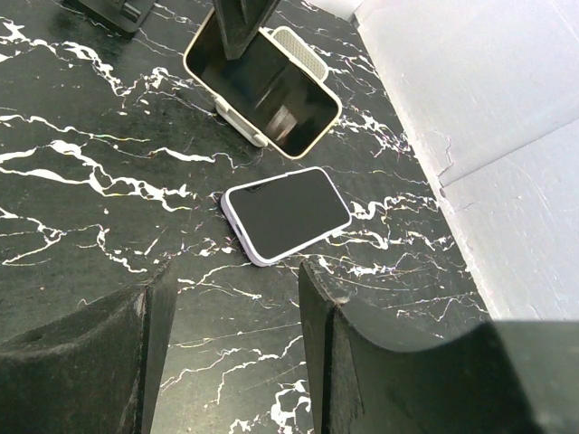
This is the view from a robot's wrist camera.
The spot at pixel (28,125) and the spot at pixel (49,343): which one is nearer to the camera?
The spot at pixel (49,343)
Pick the farther one: the spot at pixel (337,137) or the spot at pixel (506,345).
The spot at pixel (337,137)
depth of the spot at pixel (504,78) relative to the spot at pixel (84,106), how much more
Measure in centimetres.
27.6 cm
the depth at the spot at pixel (297,73)? Measure in centimetres.
36.2 cm
In three-dimensional space, how far apart are the spot at pixel (504,78) and the spot at pixel (49,343)? Measure in centimetres.
65.9 cm
